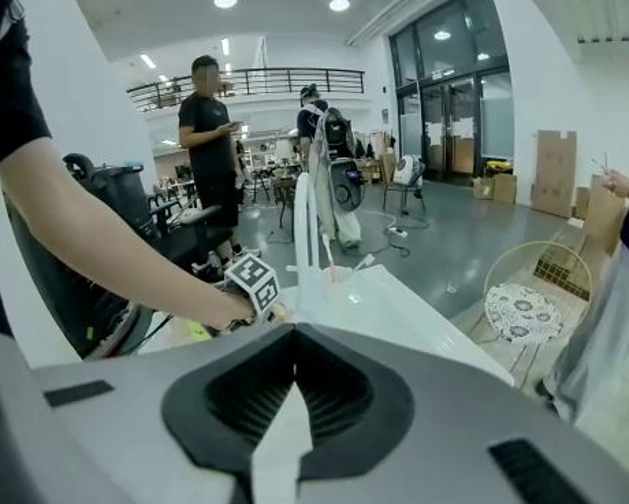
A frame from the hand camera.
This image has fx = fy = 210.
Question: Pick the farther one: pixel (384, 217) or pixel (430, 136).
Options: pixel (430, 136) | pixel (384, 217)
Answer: pixel (430, 136)

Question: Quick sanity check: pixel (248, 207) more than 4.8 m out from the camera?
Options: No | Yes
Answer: No

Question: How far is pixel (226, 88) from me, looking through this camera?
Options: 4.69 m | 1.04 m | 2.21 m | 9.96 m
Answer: 4.69 m

